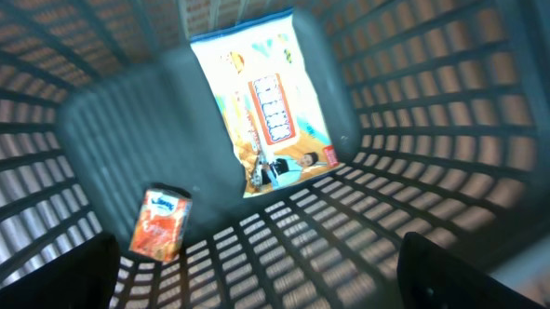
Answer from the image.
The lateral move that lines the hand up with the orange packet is 11.0 cm to the left.
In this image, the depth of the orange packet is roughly 34.8 cm.
